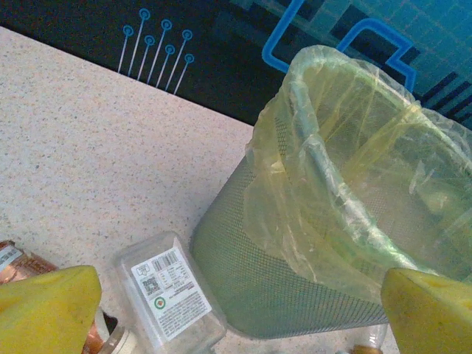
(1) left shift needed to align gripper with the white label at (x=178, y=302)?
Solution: yes
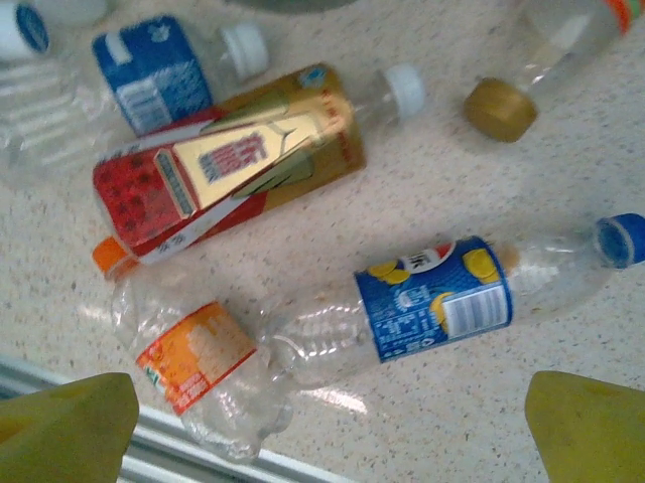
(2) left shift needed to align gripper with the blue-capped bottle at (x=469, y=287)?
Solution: no
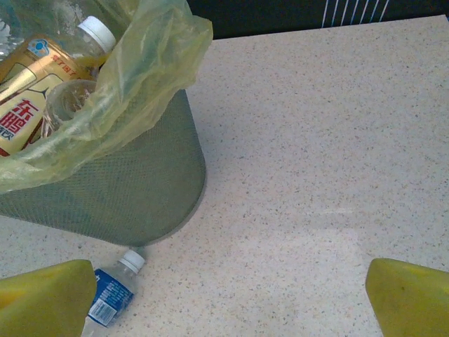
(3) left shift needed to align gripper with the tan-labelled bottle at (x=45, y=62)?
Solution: yes
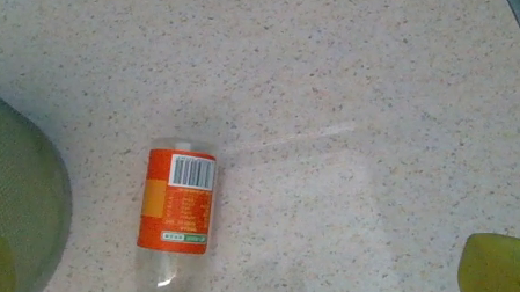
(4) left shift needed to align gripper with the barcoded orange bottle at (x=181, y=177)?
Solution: yes
